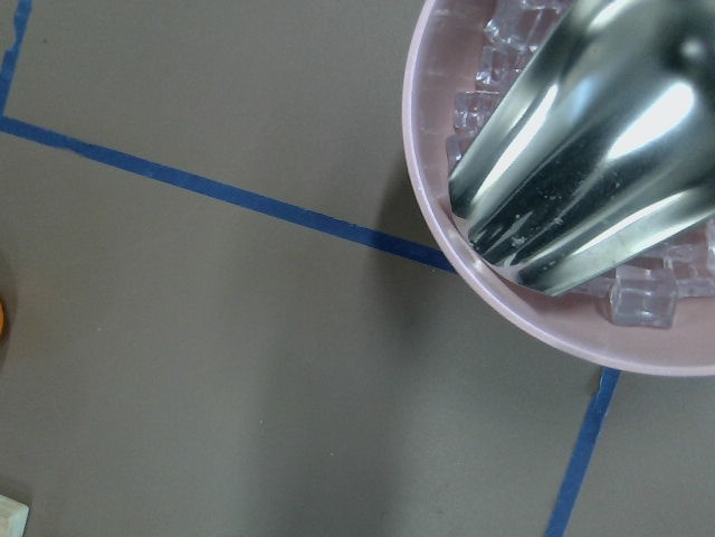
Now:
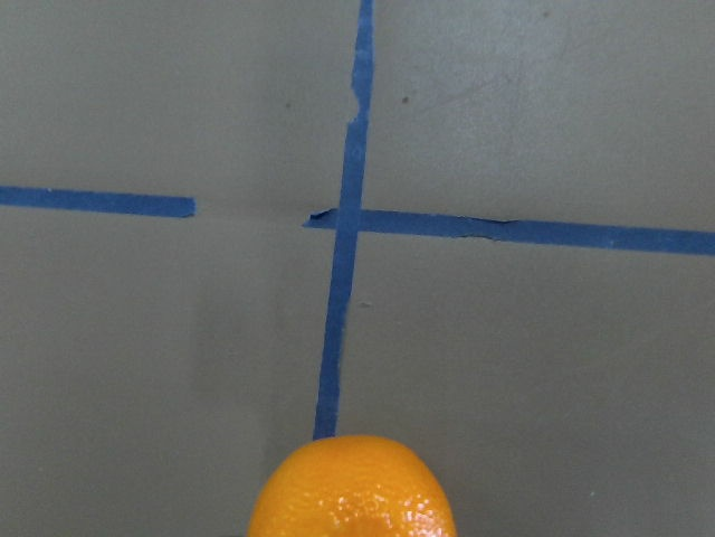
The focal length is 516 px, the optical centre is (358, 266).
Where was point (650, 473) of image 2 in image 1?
[136, 325]
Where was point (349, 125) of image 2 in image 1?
[6, 52]
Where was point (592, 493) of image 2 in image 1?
[100, 329]
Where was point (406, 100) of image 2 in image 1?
[45, 41]
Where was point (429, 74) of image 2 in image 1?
[65, 25]
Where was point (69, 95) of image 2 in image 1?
out of view
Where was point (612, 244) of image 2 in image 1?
[150, 174]
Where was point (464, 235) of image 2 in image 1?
[62, 147]
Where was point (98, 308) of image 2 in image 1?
out of view
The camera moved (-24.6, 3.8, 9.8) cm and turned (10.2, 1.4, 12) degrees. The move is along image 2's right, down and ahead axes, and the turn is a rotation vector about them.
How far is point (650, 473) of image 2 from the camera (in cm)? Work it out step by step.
Same point in image 1: (136, 325)
Lens distortion: small
Corrected for the turn = (136, 325) rotated by (-10.2, -1.4, -12) degrees = (138, 471)
Shift in x = 138 - 650 = -512 px
Pixels from centre = 138 - 358 = -220 px
Depth = (focal length · move right - pixels from centre · move ahead) / shift = (516 · (-24.6) - (-220) · 9.8) / (-512) = (-12693.6 - (-2156)) / (-512) = -10537.6 / (-512) = 20.6 cm
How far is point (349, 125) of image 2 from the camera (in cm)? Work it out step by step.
Same point in image 1: (6, 52)
Lens distortion: small
Corrected for the turn = (6, 52) rotated by (-10.2, -1.4, -12) degrees = (-24, 225)
Shift in x = -24 - 349 = -373 px
Pixels from centre = -24 - 358 = -382 px
Depth = (focal length · move right - pixels from centre · move ahead) / shift = (516 · (-24.6) - (-382) · 9.8) / (-373) = (-12693.6 - (-3743.6)) / (-373) = -8950 / (-373) = 24.0 cm
